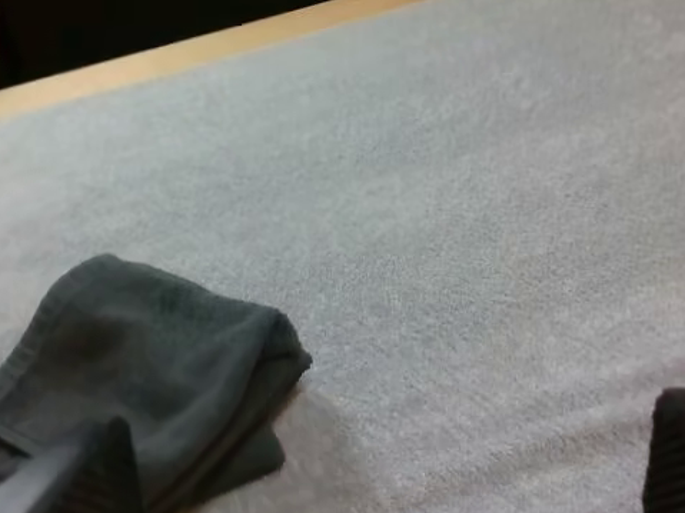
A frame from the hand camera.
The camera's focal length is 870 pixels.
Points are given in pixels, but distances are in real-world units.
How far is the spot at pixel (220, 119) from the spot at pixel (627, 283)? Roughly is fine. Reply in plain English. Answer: distance from the spot at pixel (220, 119) to the spot at pixel (627, 283) is roughly 372 mm
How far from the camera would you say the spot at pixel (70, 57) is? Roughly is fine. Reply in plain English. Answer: The photo places the spot at pixel (70, 57) at a depth of 1350 mm.
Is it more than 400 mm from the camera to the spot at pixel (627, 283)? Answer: yep
